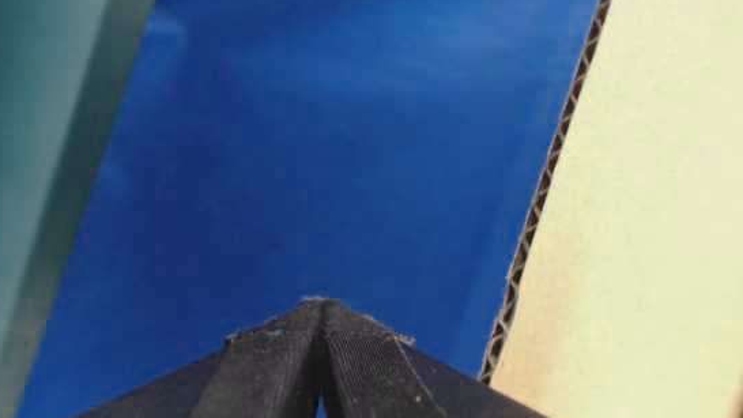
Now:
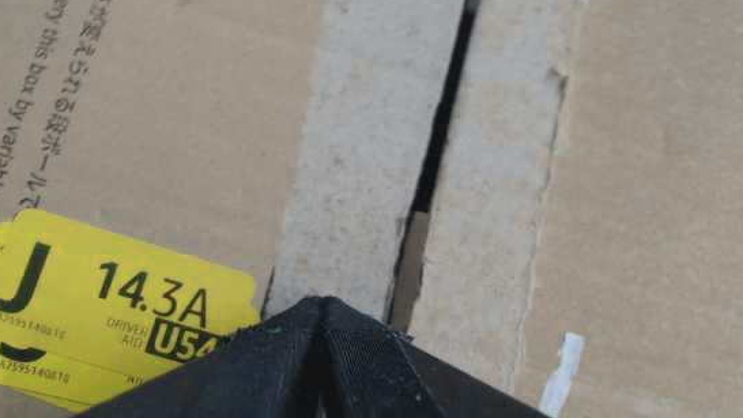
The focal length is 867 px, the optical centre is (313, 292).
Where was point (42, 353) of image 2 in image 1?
out of view
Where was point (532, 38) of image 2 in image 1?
out of view
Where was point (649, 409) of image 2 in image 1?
out of view
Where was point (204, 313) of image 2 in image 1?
out of view
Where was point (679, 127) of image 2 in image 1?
out of view
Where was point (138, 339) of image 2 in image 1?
out of view
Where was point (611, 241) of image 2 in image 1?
out of view
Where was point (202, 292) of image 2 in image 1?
out of view
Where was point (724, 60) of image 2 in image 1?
out of view
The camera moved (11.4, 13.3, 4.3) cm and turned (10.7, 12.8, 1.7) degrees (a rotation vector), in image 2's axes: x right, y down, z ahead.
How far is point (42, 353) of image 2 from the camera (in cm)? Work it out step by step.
Match in image 1: out of view, so can't triangulate
Depth by eye ≈ 19.0 cm
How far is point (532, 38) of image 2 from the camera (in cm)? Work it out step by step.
Match in image 1: out of view, so can't triangulate
Depth by eye ≈ 22.4 cm
